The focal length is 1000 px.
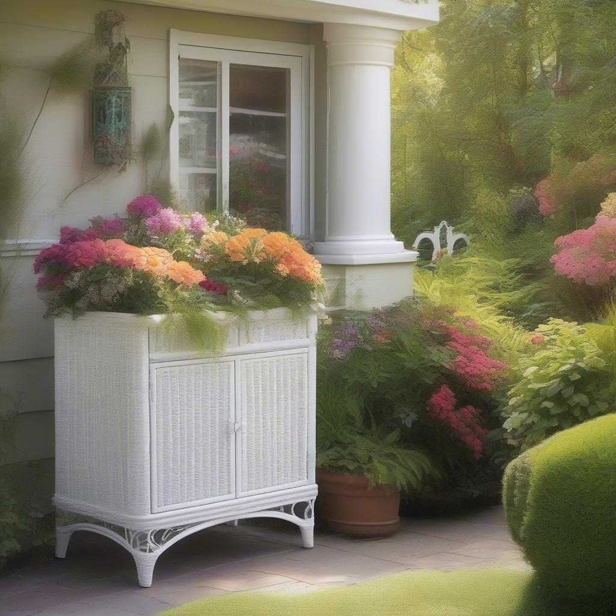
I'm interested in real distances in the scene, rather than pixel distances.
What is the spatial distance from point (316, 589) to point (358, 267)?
2449 mm

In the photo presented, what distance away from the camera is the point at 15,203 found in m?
5.08

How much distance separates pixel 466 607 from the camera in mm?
4199

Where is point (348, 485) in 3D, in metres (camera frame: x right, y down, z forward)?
(0.22, 0.97, 5.47)

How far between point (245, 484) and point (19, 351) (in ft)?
4.54

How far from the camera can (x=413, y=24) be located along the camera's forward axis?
657 cm

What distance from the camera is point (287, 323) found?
5031 mm

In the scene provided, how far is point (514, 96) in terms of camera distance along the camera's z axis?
36.3 ft

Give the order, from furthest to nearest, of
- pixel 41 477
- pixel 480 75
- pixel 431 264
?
1. pixel 480 75
2. pixel 431 264
3. pixel 41 477

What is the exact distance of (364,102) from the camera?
643cm

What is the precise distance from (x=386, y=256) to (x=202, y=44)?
5.80 ft

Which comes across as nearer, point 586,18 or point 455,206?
point 586,18

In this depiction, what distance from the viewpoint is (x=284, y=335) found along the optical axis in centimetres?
503

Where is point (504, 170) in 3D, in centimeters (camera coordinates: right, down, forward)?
(227, -159, 1155)

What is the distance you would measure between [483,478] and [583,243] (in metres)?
2.68

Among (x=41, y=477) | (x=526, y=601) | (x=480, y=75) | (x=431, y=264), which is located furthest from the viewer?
(x=480, y=75)

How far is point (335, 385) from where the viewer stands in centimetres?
588

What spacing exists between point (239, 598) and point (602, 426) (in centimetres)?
170

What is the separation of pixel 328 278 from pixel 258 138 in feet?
3.27

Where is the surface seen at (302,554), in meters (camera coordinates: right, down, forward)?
(-0.03, 1.27, 5.14)

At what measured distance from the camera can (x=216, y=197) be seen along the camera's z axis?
20.2ft

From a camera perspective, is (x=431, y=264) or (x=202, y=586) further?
(x=431, y=264)

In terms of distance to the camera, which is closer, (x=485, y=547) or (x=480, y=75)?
(x=485, y=547)
